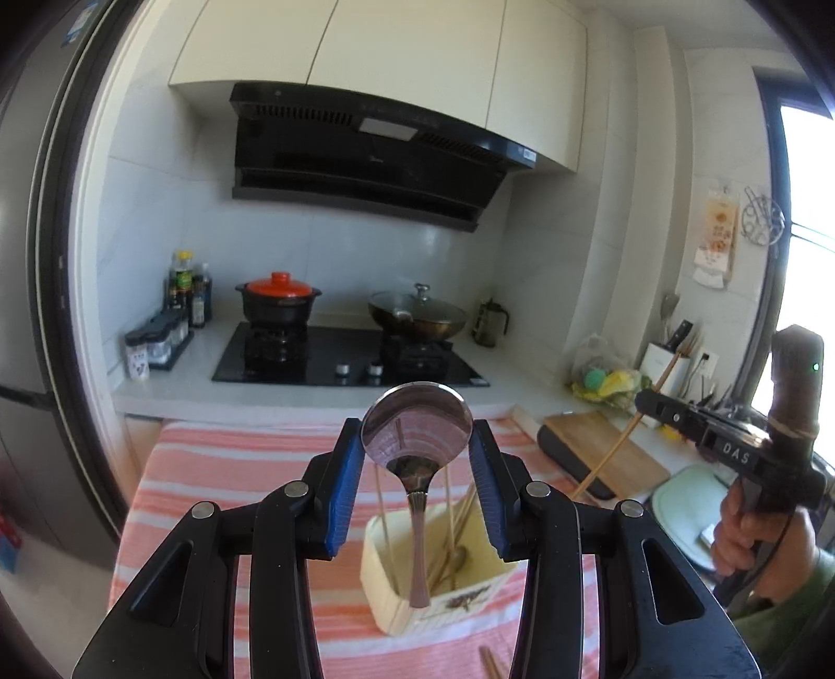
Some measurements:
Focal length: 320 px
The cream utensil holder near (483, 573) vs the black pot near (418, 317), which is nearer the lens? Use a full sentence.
In the depth comparison of the cream utensil holder near (483, 573) and the black pot near (418, 317), the closer one is the cream utensil holder.
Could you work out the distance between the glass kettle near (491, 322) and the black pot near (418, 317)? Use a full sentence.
Going straight from the glass kettle near (491, 322) to the black pot near (418, 317) covers 0.512 meters.
